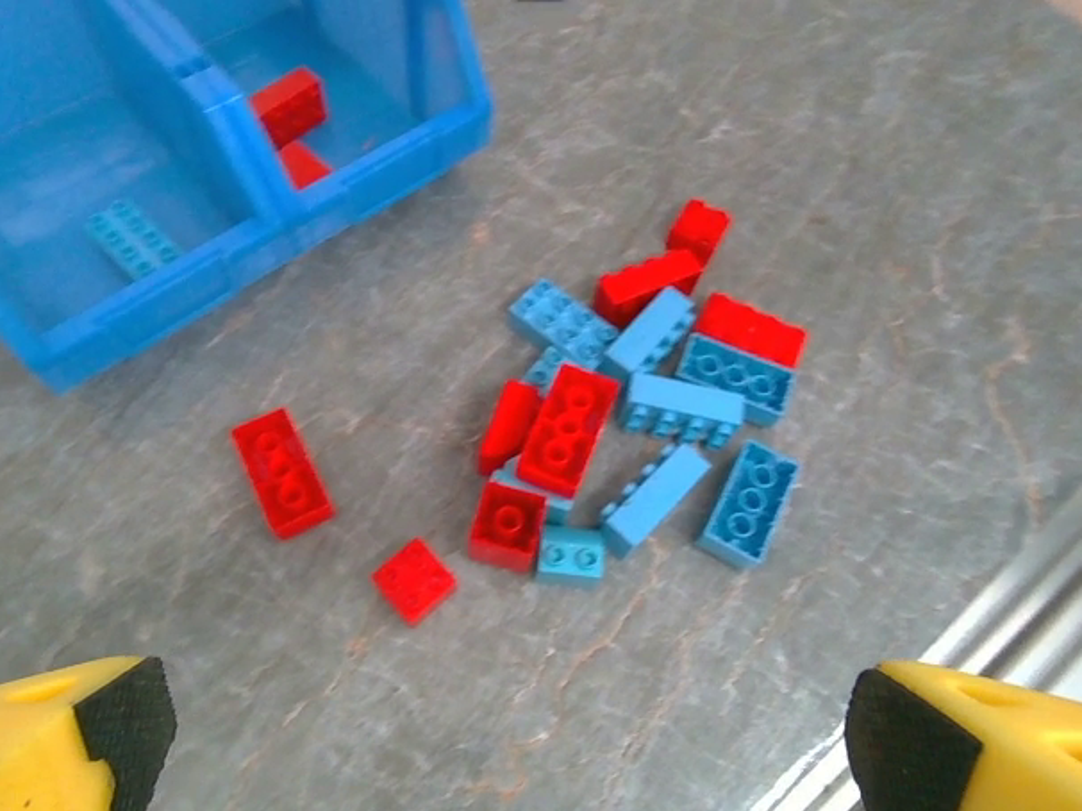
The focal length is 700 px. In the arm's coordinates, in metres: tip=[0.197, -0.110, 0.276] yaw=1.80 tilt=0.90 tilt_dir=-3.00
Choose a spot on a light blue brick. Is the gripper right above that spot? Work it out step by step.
Light blue brick: pixel (738, 535)
Spot straight below the gripper: (462, 741)
Offset right in the image ~ 0.142 m
Offset up in the image ~ 0.097 m
Image right, in the arm's axes = (cos(yaw), sin(yaw)) = (cos(1.80), sin(1.80)) = (-0.227, 0.974)
Image up, in the arm's axes = (-sin(yaw), cos(yaw)) = (-0.974, -0.227)
Move = offset right * image right + offset up * image up = 0.142 * (-0.227, 0.974) + 0.097 * (-0.974, -0.227) = (-0.127, 0.116) m
Goal = tip + move = (0.197, -0.110) + (-0.127, 0.116) = (0.070, 0.006) m
Length of the move = sqrt((-0.127)**2 + 0.116**2) = 0.172 m
Lined up (within 0.02 m)? 0.172 >= 0.02, so no
